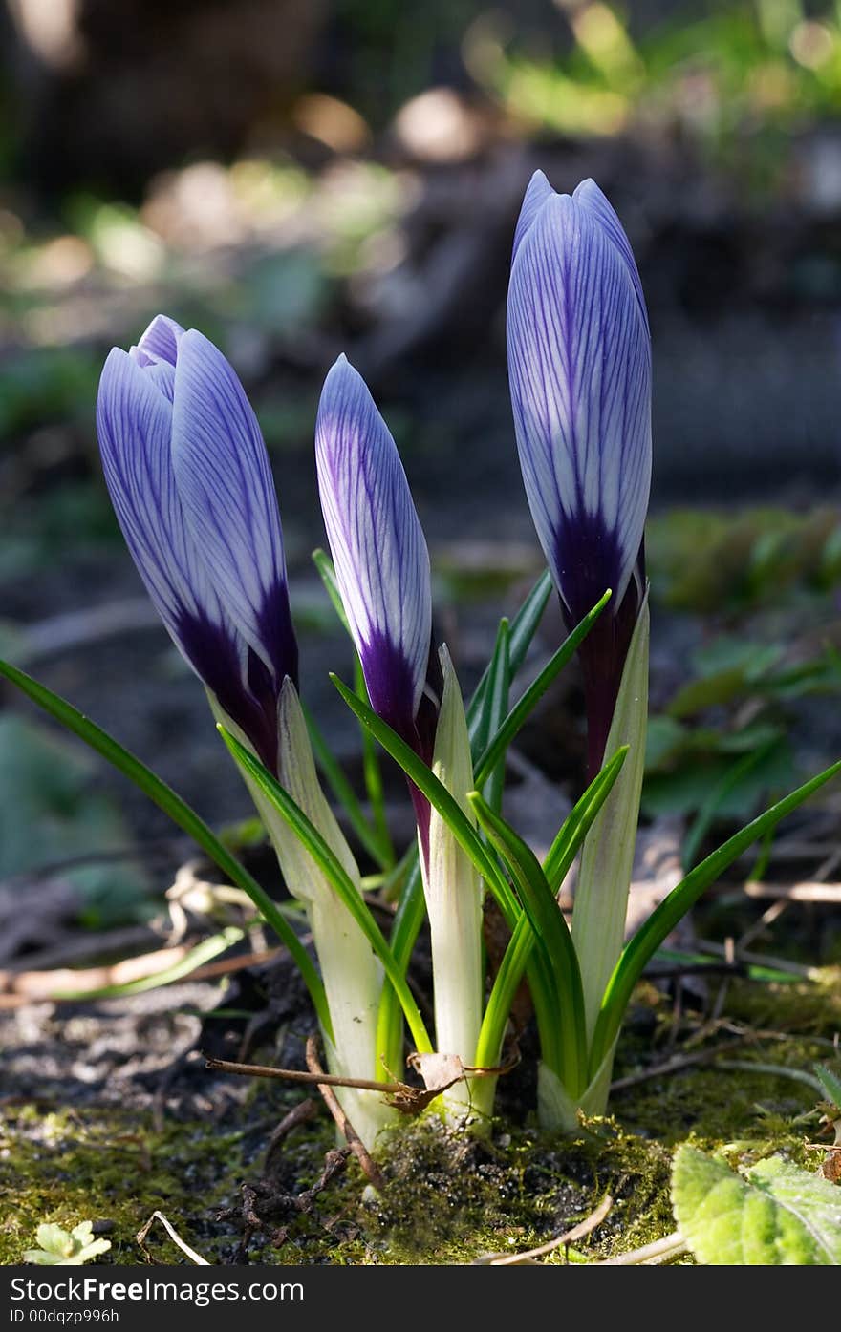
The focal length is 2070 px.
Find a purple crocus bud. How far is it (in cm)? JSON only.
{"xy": [583, 417], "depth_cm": 23.2}
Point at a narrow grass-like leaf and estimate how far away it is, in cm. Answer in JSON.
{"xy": [334, 879], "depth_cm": 24.9}
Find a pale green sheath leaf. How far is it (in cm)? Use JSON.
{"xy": [612, 838], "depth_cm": 25.2}
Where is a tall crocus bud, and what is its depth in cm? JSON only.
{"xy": [401, 675], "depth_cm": 23.8}
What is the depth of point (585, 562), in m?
0.24
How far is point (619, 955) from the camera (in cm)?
25.7
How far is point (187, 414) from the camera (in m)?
0.23
